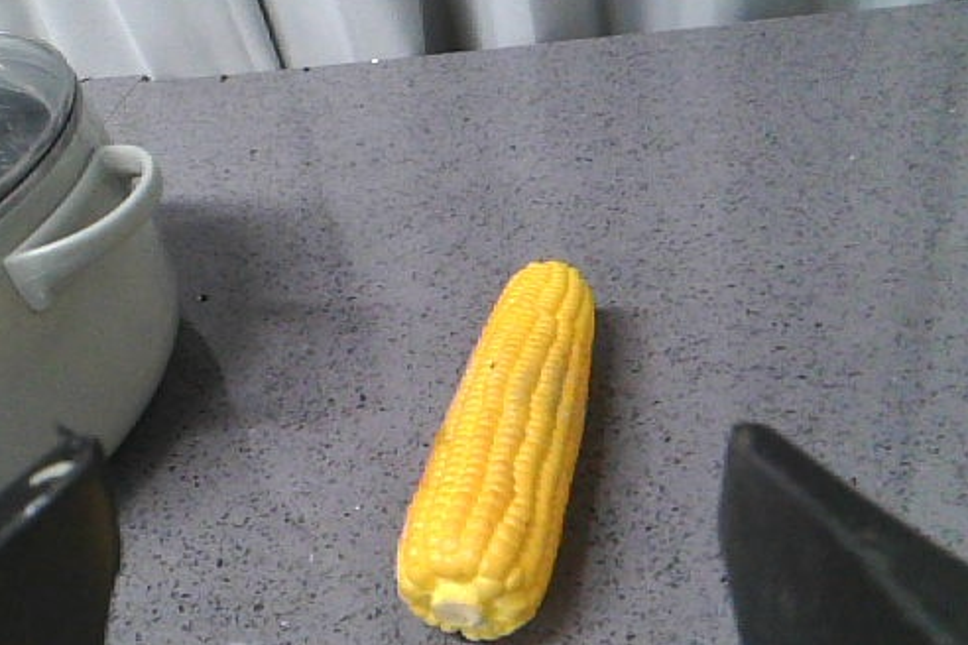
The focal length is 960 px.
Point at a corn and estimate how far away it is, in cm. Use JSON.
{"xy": [479, 539], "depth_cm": 29.0}
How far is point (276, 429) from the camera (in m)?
0.411
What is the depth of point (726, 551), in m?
0.100
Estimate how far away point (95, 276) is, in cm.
36.7
